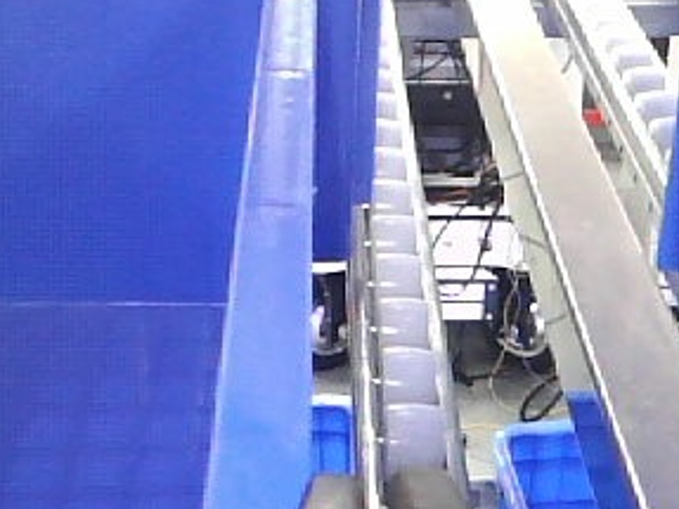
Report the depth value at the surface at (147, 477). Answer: 39.9 cm
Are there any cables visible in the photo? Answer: Yes, several cables are visible among the equipment beneath the rails.
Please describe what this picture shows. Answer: The picture shows a large blue surface on the left beside tracks of pale rollers and a long grey beam, with cables, electronic equipment and blue plastic bins below and two dark gripper tips at the bottom edge.
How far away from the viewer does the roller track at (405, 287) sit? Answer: 52.0 cm
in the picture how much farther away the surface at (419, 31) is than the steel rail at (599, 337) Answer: 53.2 cm
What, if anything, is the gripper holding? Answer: The gripper does not appear to be holding any object, although a narrow metal rail is visible between its dark tips.
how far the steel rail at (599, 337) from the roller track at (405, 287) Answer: 12.0 cm
